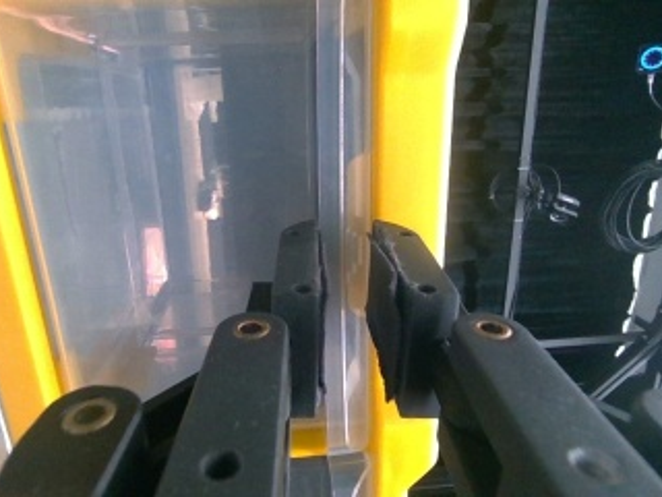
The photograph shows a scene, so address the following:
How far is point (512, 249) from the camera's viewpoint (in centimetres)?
210.1

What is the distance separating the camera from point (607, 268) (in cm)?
220.3

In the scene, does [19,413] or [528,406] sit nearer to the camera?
[528,406]

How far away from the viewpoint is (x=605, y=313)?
2.268 meters

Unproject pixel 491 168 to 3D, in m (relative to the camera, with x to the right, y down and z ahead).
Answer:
(0.705, -0.353, 2.020)

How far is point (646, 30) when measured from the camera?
1927mm

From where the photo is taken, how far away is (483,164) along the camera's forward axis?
2.014 m

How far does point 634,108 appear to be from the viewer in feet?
6.554

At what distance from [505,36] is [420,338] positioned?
7.046 feet

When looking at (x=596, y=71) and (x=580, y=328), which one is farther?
(x=580, y=328)

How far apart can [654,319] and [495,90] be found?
1.111 m

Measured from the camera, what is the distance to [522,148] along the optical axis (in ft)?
6.534

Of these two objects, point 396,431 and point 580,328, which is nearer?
point 396,431

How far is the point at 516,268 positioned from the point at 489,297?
0.183 meters

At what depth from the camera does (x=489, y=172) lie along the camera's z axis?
2025 mm

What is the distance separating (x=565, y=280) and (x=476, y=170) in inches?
27.99

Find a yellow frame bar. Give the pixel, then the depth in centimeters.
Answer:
[408,102], 9.7 centimeters

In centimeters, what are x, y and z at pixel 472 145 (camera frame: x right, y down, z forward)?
(61.8, -44.9, 199.9)

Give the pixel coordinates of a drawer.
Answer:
(342,125)
